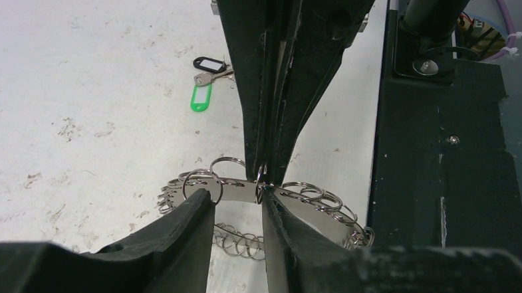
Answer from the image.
As seen in the photo, from the gripper the black oblong tag @ (205,64) is off to the left.
From the jaws, the green tag @ (201,92) is off to the left as seen in the photo.
